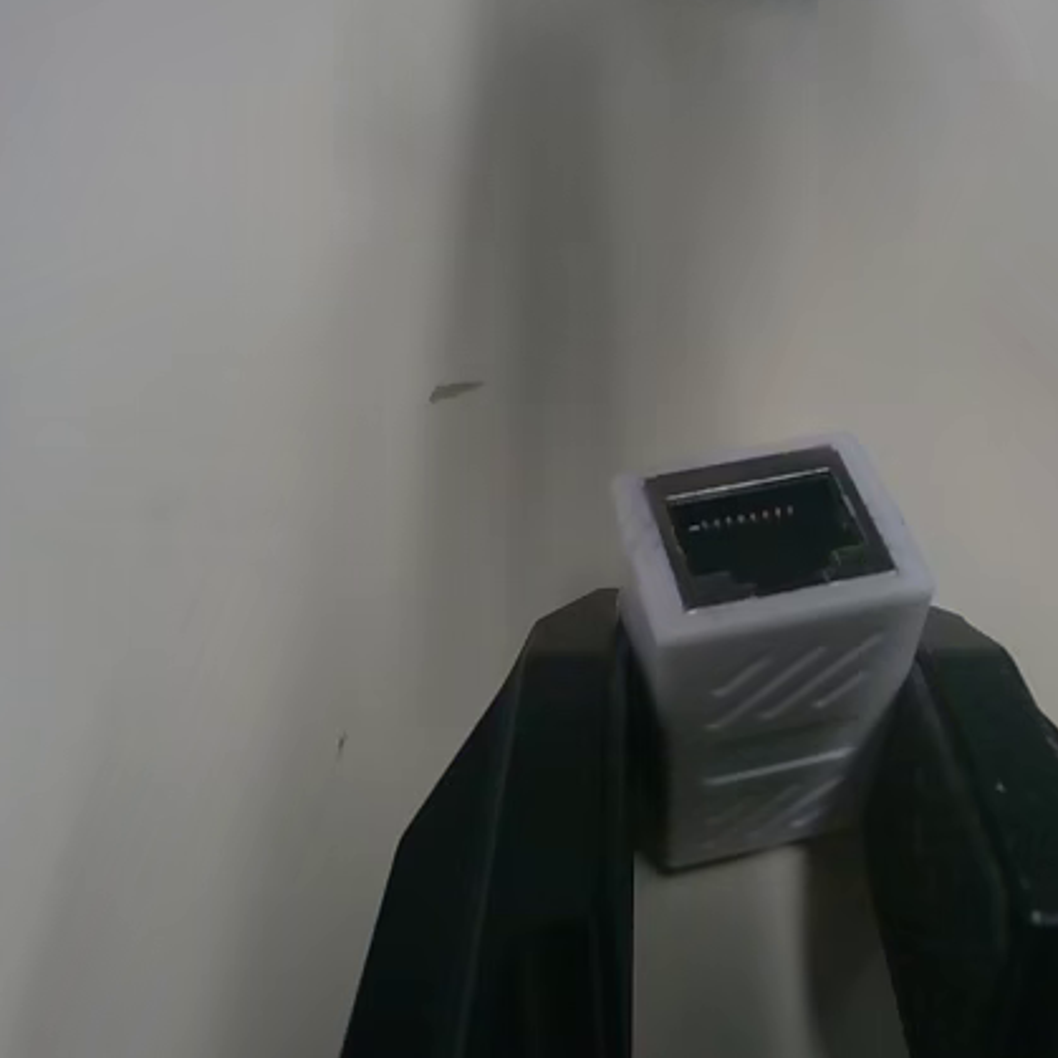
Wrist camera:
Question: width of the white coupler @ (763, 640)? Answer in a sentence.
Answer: From the image, the width of the white coupler @ (763, 640) is estimated at 0.021m.

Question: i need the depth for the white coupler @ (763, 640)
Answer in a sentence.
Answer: The image puts the white coupler @ (763, 640) at a depth of 0.071m.

